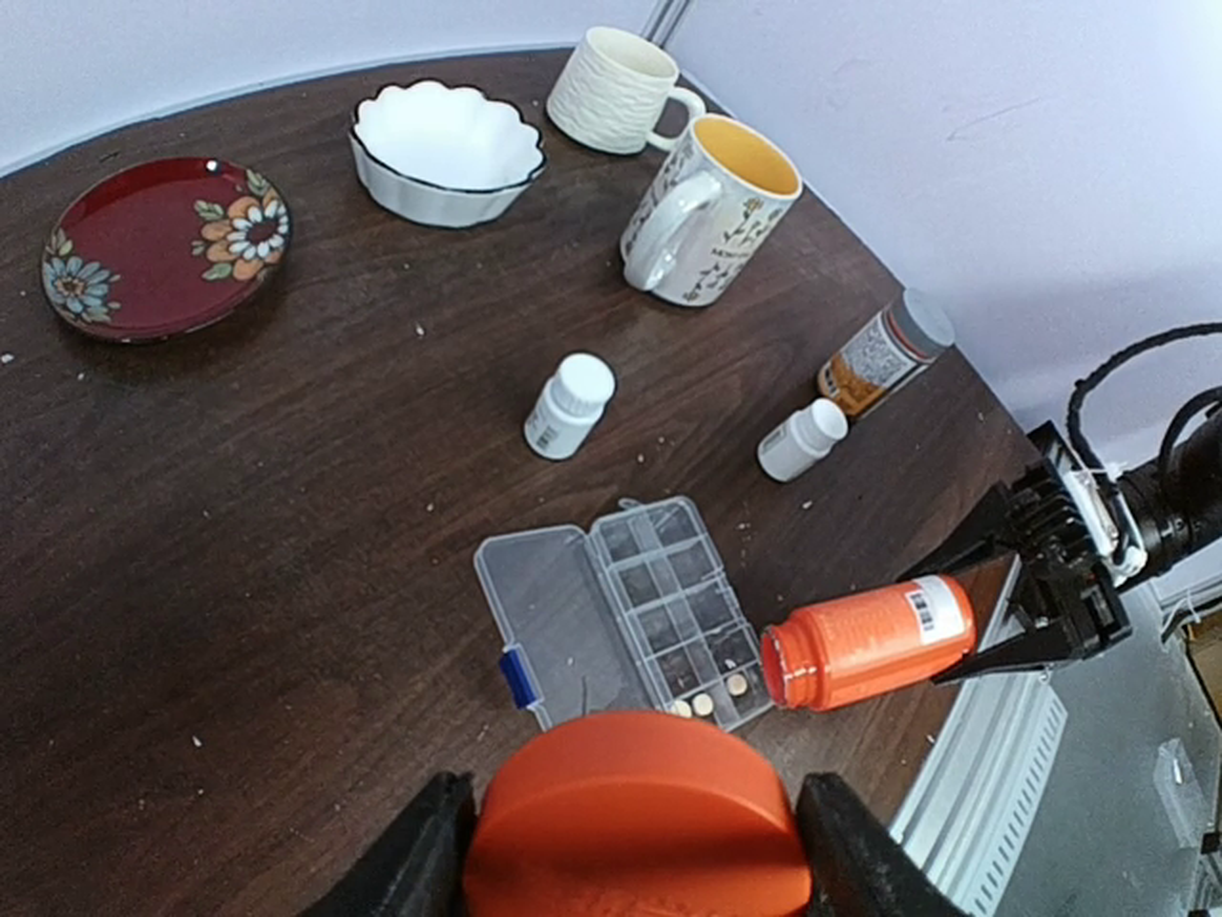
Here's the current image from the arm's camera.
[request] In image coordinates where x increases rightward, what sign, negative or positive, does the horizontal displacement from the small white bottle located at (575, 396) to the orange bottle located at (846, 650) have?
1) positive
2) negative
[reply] 1) positive
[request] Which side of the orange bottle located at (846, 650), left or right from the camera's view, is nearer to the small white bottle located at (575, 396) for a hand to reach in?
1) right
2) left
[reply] 2) left
